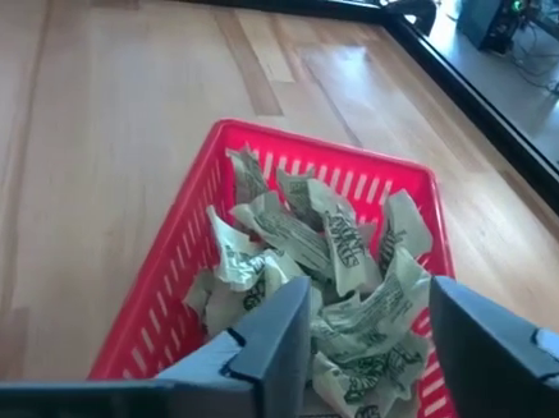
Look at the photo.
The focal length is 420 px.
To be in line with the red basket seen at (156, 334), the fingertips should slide 0.072 metres left.
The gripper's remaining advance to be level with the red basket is 0.021 metres.
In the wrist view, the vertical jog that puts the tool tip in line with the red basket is 0.026 metres down.
